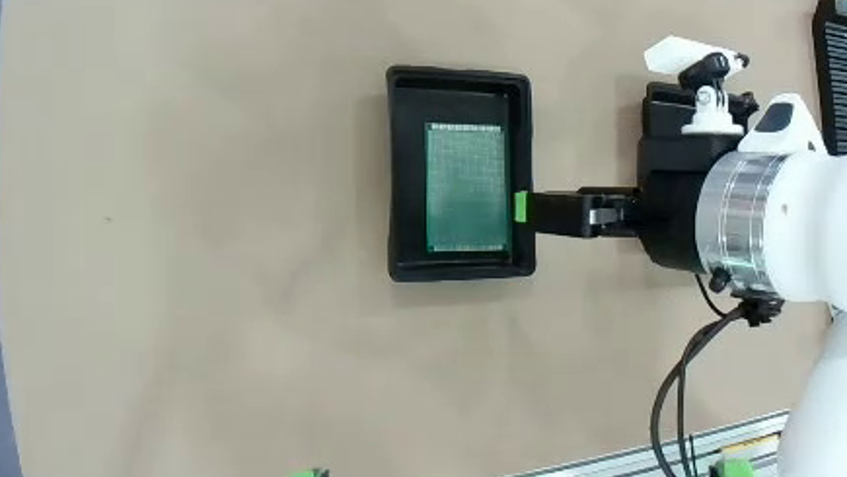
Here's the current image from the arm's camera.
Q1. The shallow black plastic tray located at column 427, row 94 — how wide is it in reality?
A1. Roughly 129 mm

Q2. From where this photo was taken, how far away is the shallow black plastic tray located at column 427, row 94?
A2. Roughly 638 mm

